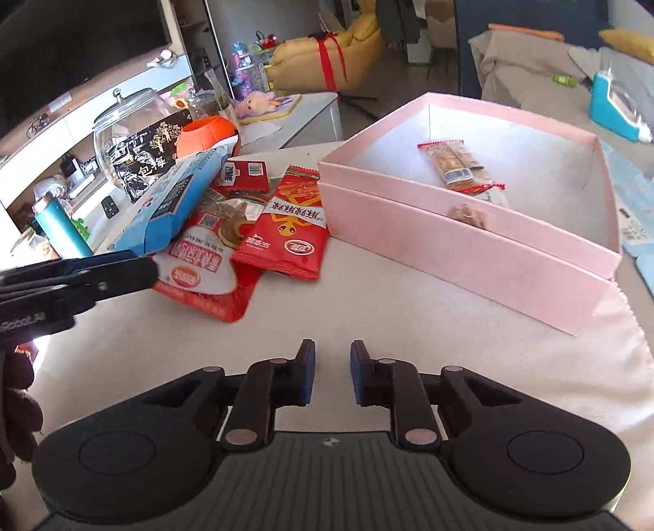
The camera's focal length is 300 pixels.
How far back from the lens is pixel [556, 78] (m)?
0.842 m
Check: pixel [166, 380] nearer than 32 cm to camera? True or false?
True
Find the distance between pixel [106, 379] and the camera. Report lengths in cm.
17.8 cm
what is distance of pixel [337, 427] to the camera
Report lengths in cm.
14.1 cm
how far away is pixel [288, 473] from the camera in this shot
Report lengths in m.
0.046 m
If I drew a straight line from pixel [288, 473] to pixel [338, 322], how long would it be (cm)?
14.0 cm
